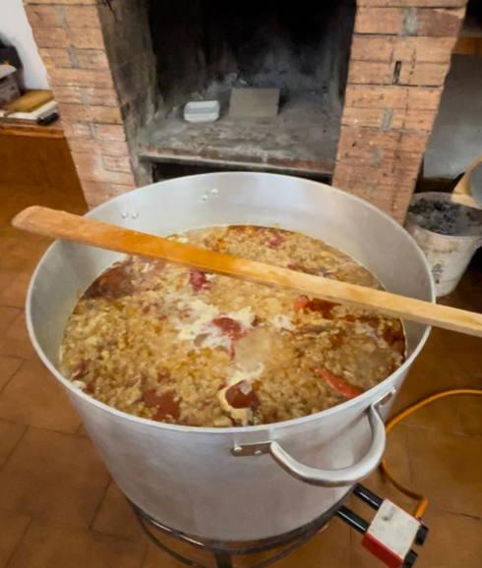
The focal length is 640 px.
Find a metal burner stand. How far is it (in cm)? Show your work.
Position in the image: (233, 548)
Edge pixels: (152, 540), (335, 513)
Span in the image = √((335 − 152)² + (540 − 513)²) = 185 px
True span ≈ 27.8 cm
Depth = focal length × true span ÷ span in the image = 640 × 27.8 ÷ 185 = 96.2 cm
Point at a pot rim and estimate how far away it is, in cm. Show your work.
Position in the image: (250, 427)
Edge pixels: (34, 348), (430, 327)
Span in the image = √((430 − 34)² + (348 − 327)²) = 397 px
True span ≈ 45.5 cm
Depth = focal length × true span ÷ span in the image = 640 × 45.5 ÷ 397 = 73.4 cm
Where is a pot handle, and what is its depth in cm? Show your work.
Position in the image: (328, 475)
Edge pixels: (235, 455), (385, 443)
Span in the image = √((385 − 235)² + (455 − 443)²) = 150 px
True span ≈ 16.4 cm
Depth = focal length × true span ÷ span in the image = 640 × 16.4 ÷ 150 = 70.0 cm
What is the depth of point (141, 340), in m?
0.989
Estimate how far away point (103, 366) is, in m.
0.947
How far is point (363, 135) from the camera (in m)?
1.237
